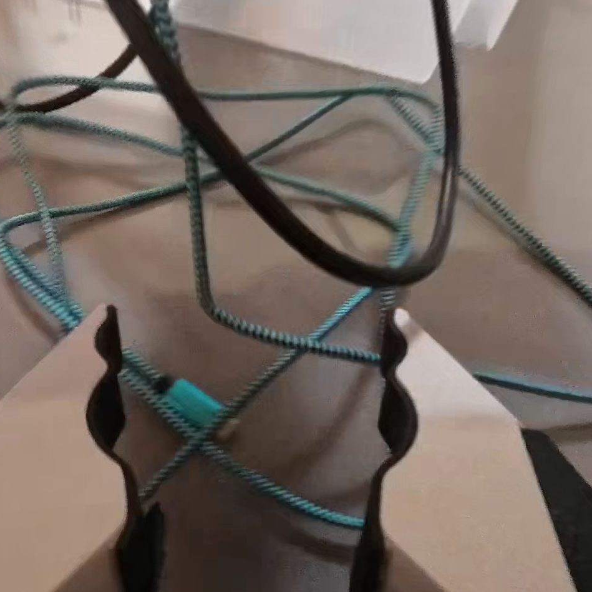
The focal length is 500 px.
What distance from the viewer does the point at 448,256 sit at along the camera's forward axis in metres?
0.21

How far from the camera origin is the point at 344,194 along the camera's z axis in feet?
0.70

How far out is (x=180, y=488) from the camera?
14.7 centimetres

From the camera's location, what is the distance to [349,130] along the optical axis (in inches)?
9.36

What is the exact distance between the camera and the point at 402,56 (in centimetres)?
25.1

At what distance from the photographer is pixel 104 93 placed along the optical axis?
0.755ft

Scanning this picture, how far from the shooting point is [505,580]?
0.06m

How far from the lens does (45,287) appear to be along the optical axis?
174 mm
